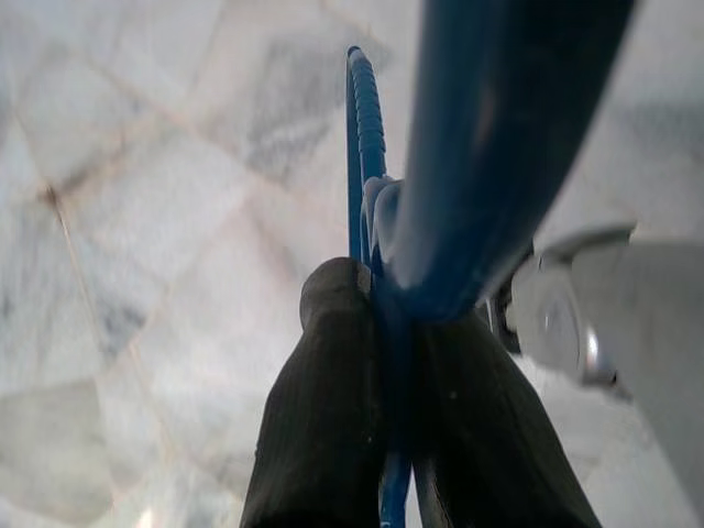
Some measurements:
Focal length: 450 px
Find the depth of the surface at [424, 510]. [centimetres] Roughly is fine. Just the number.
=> 7
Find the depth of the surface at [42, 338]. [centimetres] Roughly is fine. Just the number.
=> 76
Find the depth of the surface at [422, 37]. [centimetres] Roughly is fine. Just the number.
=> 6
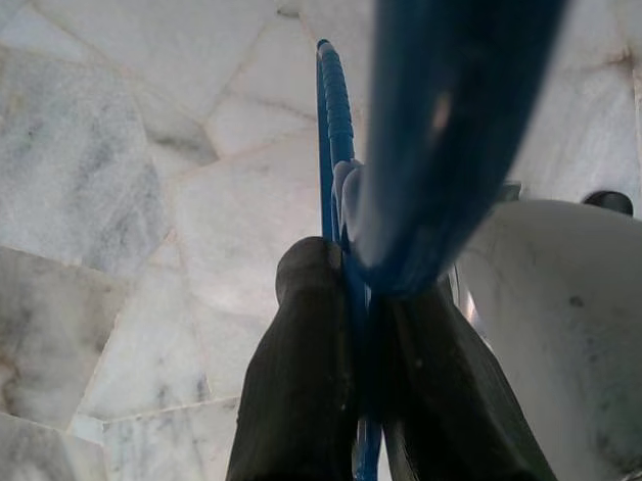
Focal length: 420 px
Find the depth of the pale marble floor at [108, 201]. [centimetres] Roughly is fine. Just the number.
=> 70
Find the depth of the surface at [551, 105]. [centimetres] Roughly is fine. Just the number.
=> 56
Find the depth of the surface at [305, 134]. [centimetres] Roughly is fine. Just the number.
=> 63
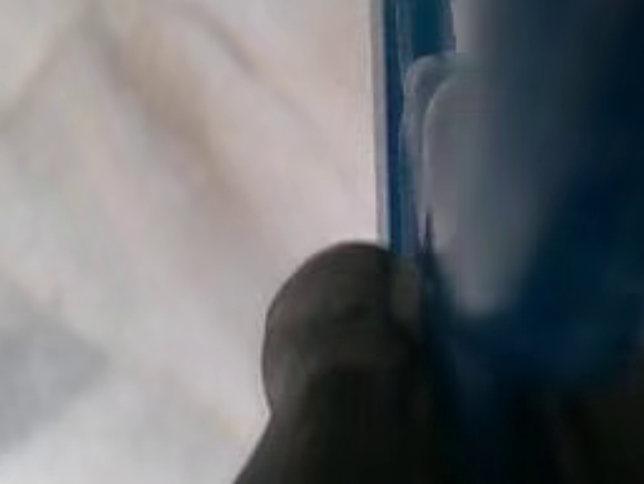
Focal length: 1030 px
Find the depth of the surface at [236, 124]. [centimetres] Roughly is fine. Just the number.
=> 61
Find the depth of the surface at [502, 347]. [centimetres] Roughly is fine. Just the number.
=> 7
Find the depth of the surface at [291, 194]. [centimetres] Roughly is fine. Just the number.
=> 61
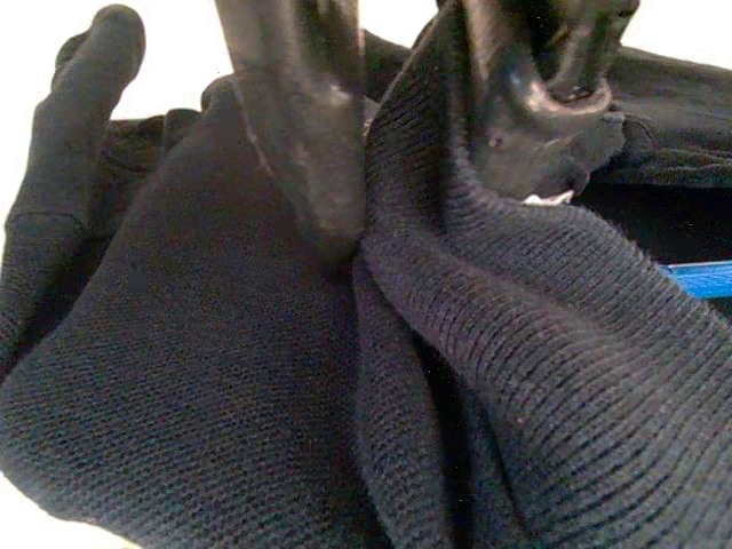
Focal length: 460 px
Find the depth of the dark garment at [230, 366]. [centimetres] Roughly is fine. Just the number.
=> 8
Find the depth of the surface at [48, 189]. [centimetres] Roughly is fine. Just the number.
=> 10
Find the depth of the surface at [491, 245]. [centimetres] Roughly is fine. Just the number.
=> 7
